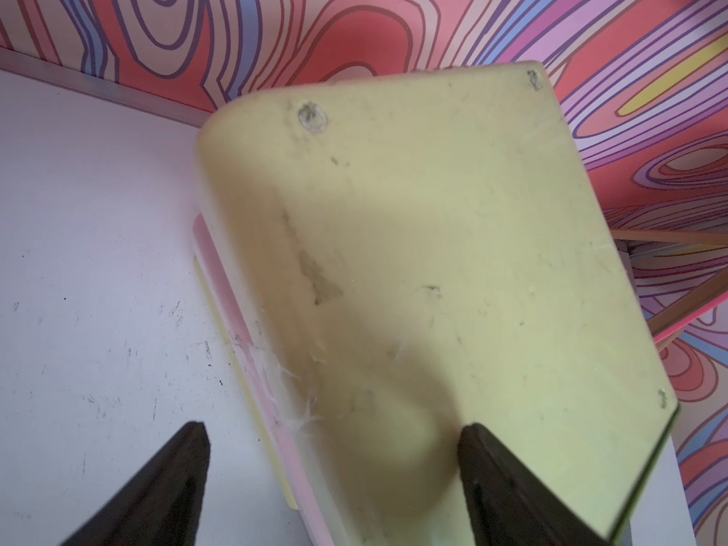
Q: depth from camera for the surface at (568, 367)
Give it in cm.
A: About 13.7 cm.
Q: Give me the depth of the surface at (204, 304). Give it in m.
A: About 0.272 m.
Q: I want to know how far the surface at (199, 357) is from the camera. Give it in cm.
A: About 26.1 cm.
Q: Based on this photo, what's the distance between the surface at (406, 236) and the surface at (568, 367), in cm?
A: About 9.2 cm.
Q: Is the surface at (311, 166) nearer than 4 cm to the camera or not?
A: No.
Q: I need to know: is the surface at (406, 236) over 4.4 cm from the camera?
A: Yes.
